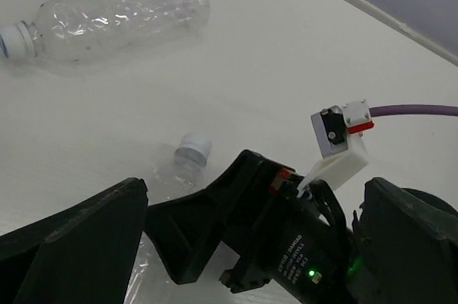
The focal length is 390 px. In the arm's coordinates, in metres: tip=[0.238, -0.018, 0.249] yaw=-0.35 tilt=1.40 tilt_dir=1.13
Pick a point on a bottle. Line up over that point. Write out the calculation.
Bottle: at (80, 26)
Spot straight below the gripper: (165, 259)
Gap right in the picture ≈ -0.096 m
Gap up in the picture ≈ 0.217 m
Picture right, in the arm's axes = (cos(yaw), sin(yaw)) = (cos(-0.35), sin(-0.35)) = (0.939, -0.343)
Picture up, in the arm's axes = (-sin(yaw), cos(yaw)) = (0.343, 0.939)
Move = gap right × picture right + gap up × picture up = -0.096 × (0.939, -0.343) + 0.217 × (0.343, 0.939) = (-0.016, 0.237) m
Goal = tip + move = (0.238, -0.018) + (-0.016, 0.237) = (0.222, 0.219) m
Length of the move = √((-0.016)² + 0.237²) = 0.238 m
Lined up to begin with (within 0.02 m)? 0.238 ≥ 0.02, so no
